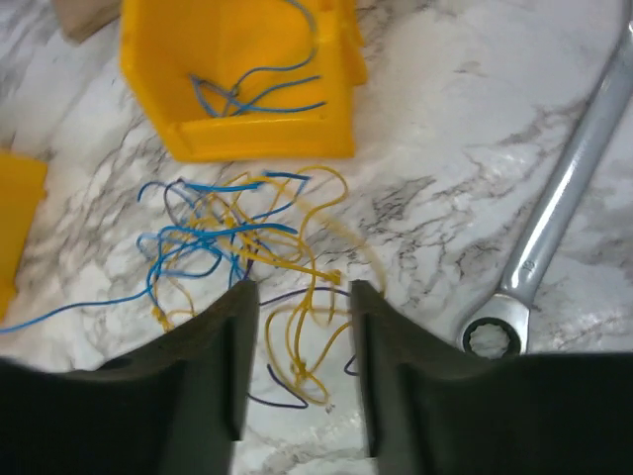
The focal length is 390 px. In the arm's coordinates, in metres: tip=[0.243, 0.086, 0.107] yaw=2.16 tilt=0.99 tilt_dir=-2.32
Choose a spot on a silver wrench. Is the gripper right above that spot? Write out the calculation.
Silver wrench: pixel (506, 309)
Where the gripper would land: (362, 283)
Gap right in the picture ≈ 0.080 m
Gap up in the picture ≈ -0.014 m
Picture right, in the arm's axes = (cos(yaw), sin(yaw)) = (cos(2.16), sin(2.16)) = (-0.556, 0.831)
Picture up, in the arm's axes = (-sin(yaw), cos(yaw)) = (-0.831, -0.556)
Move = gap right · picture right + gap up · picture up = 0.080 · (-0.556, 0.831) + (-0.014) · (-0.831, -0.556) = (-0.033, 0.074) m
New position = tip + move = (0.243, 0.086) + (-0.033, 0.074) = (0.210, 0.160) m
Length of the move = √((-0.033)² + 0.074²) = 0.081 m
Lined up (within 0.02 m)? 0.081 ≥ 0.02, so no
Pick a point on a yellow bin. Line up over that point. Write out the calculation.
Yellow bin: pixel (212, 40)
Where the gripper would land: (362, 283)
Gap right in the picture ≈ -0.098 m
Gap up in the picture ≈ 0.169 m
Picture right, in the arm's axes = (cos(yaw), sin(yaw)) = (cos(2.16), sin(2.16)) = (-0.556, 0.831)
Picture up, in the arm's axes = (-sin(yaw), cos(yaw)) = (-0.831, -0.556)
Move = gap right · picture right + gap up · picture up = -0.098 · (-0.556, 0.831) + 0.169 · (-0.831, -0.556) = (-0.086, -0.175) m
New position = tip + move = (0.243, 0.086) + (-0.086, -0.175) = (0.157, -0.089) m
Length of the move = √((-0.086)² + (-0.175)²) = 0.195 m
Lined up already (within 0.02 m)? 0.195 ≥ 0.02, so no
